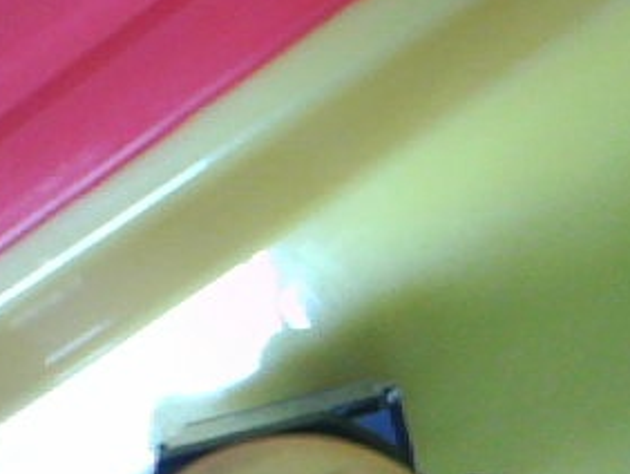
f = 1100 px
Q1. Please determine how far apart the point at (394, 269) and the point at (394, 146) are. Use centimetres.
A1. Around 2.1 cm

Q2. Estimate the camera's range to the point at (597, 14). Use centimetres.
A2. Around 18.3 cm

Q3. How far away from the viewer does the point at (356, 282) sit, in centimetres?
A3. Around 18.9 cm

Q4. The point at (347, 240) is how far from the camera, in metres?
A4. Around 0.189 m

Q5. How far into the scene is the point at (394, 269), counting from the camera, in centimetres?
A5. Around 18.8 cm

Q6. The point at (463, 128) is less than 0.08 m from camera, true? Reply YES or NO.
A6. NO

